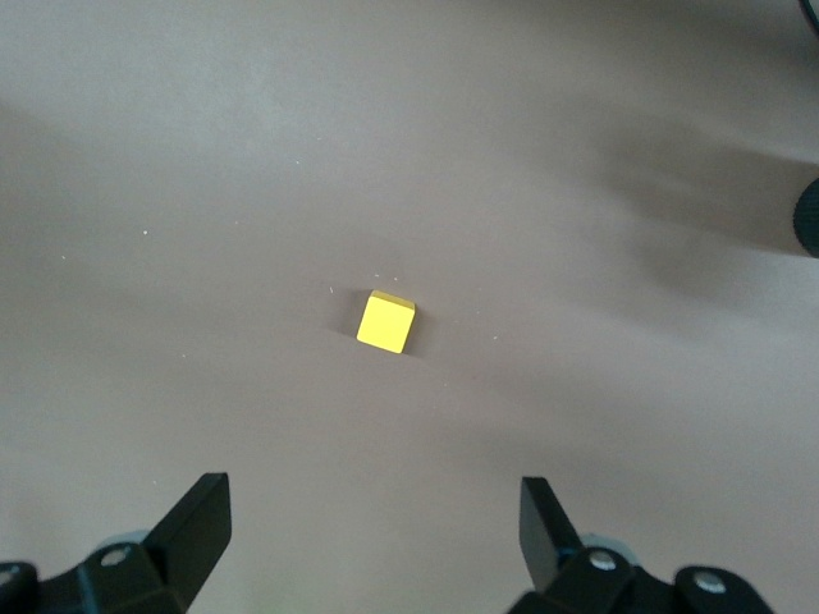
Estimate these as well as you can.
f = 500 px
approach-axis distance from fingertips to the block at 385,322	0.352 m
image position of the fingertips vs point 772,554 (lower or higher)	higher
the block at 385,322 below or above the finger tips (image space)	above
